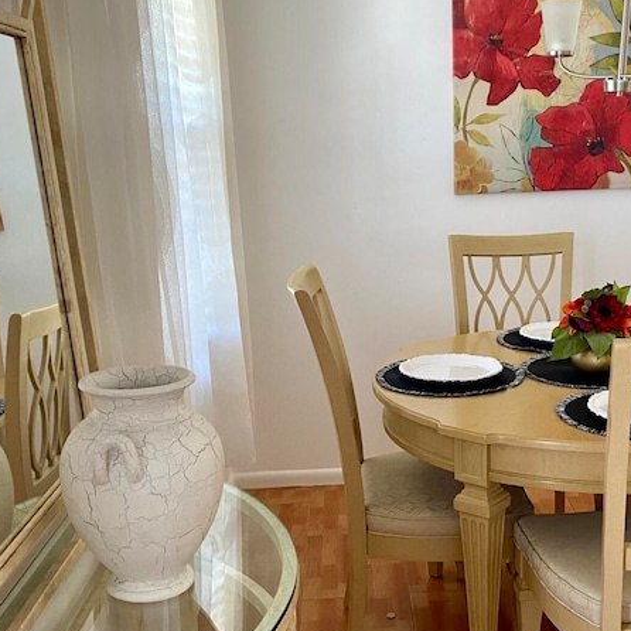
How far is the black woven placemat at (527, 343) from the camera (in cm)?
270.1
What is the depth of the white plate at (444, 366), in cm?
237.5
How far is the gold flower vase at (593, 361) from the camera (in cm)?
230.9
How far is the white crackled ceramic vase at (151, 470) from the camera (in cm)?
113.4
